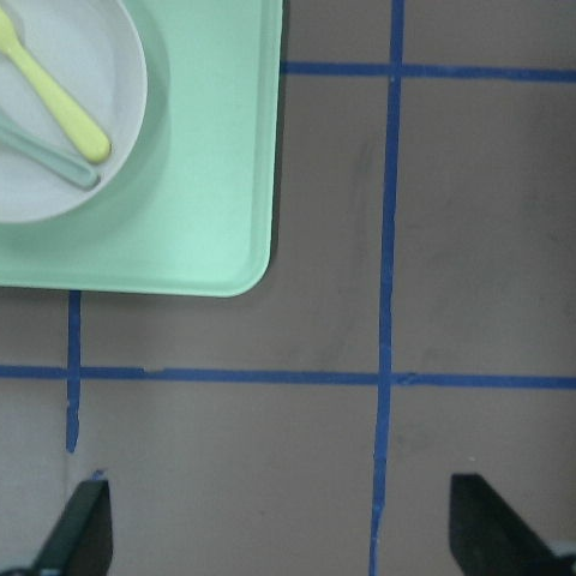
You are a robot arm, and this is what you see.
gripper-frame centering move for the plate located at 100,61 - Left: 0.12m / up: 0.20m.
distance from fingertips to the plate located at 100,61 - 0.36m.
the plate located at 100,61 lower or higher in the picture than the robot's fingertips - Higher.
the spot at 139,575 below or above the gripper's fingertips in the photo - Below.
